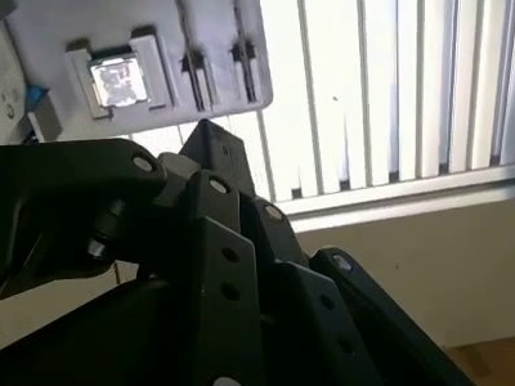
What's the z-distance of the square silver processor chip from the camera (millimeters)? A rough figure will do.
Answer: 353 mm
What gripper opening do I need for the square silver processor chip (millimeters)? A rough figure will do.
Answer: 35 mm
